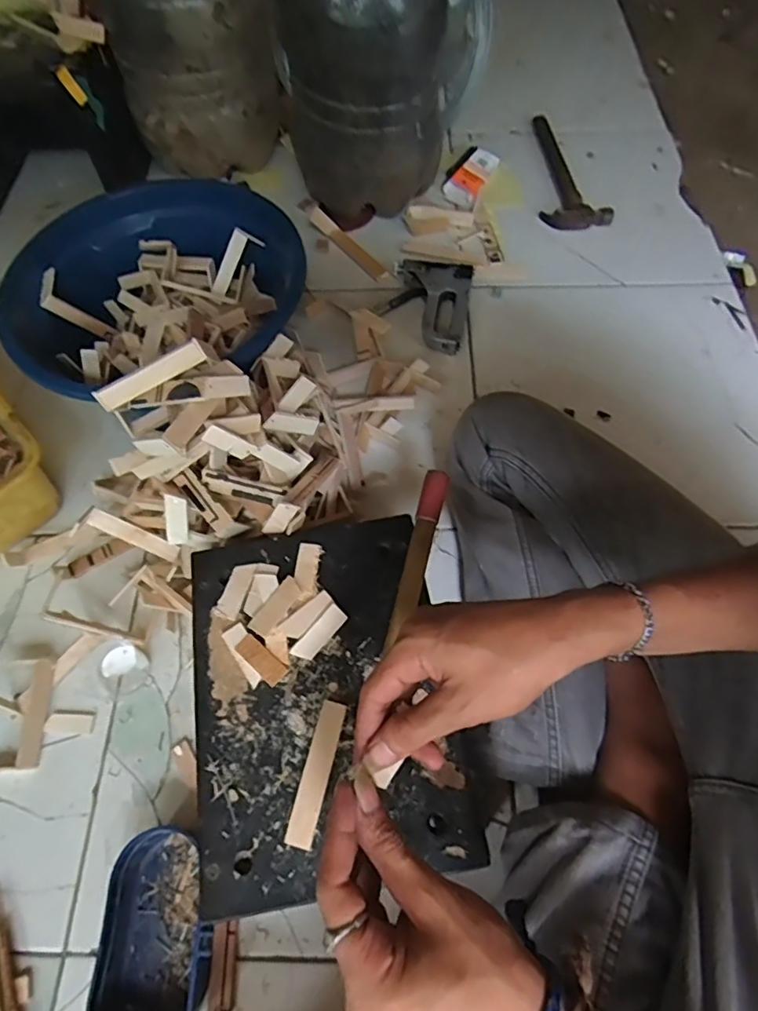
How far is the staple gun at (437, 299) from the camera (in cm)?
78.4
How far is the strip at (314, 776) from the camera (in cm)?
41.2
